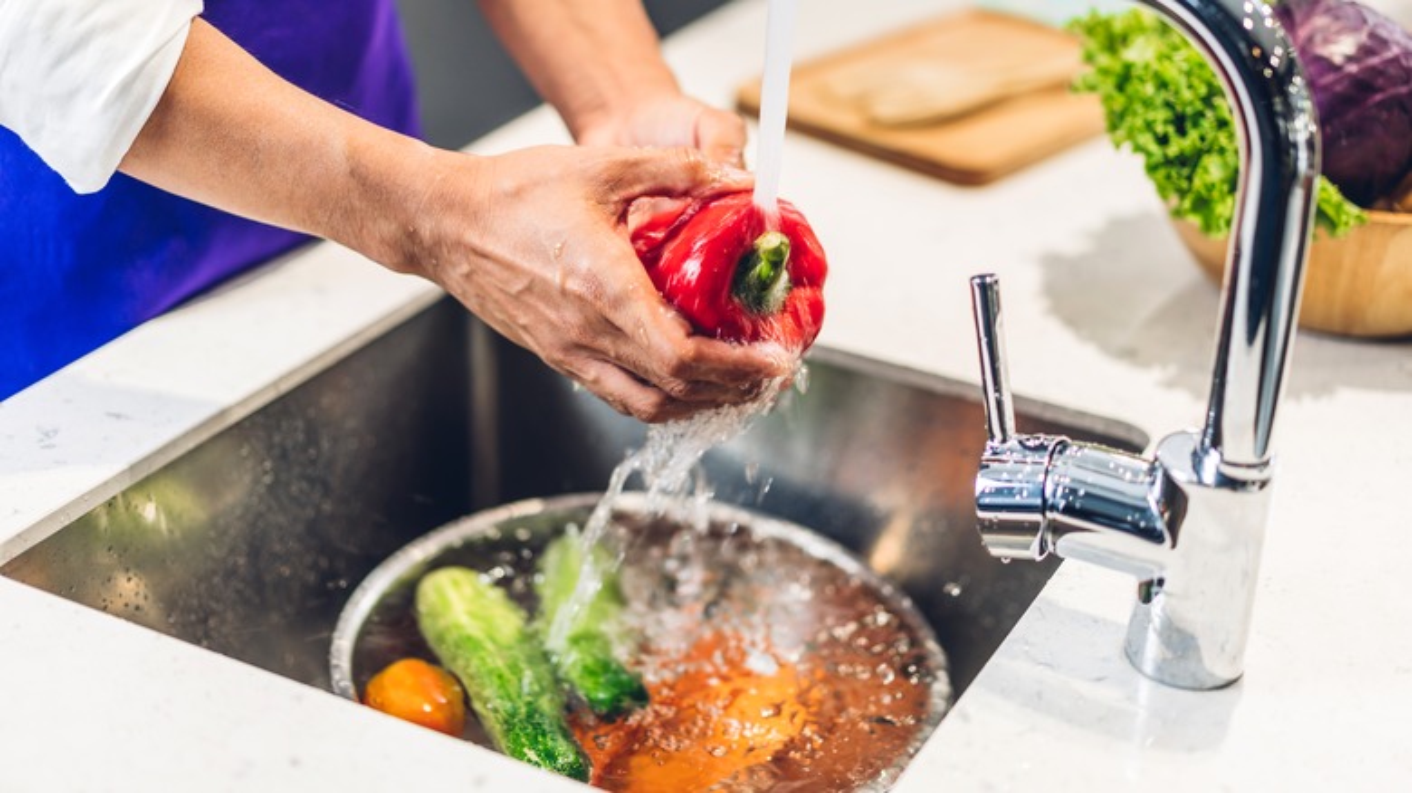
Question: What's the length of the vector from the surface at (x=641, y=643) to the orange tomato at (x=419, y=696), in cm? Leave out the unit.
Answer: 12.4

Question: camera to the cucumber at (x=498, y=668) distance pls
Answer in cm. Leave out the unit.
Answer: 111.8

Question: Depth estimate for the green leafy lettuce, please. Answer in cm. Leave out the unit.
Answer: 122.3

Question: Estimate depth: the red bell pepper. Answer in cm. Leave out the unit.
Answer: 101.1

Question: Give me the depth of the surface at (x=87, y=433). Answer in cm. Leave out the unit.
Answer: 110.3

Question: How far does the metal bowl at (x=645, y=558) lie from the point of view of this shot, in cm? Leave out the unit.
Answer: 124.3

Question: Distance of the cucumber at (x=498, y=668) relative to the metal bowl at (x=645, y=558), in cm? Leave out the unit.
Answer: 14.7

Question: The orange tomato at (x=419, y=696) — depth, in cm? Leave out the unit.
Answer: 109.5

